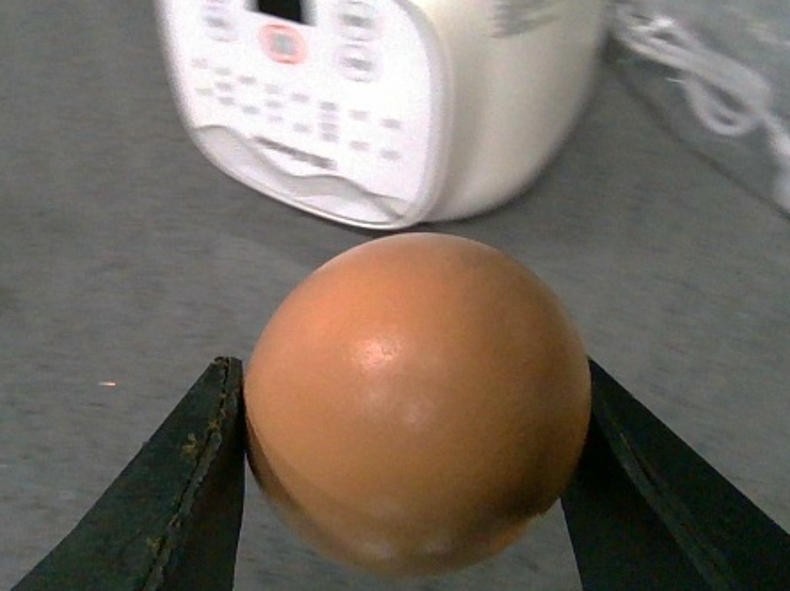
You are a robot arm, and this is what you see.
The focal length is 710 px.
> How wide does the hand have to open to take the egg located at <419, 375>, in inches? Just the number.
1.7
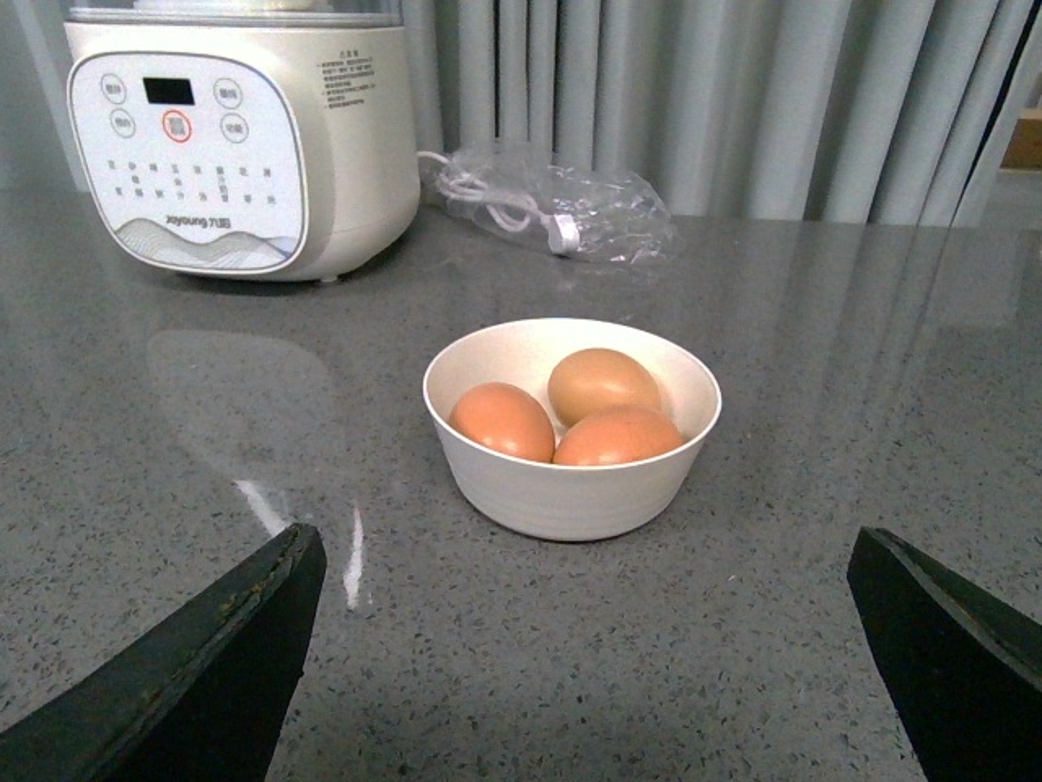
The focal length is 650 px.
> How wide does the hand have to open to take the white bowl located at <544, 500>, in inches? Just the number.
4.1
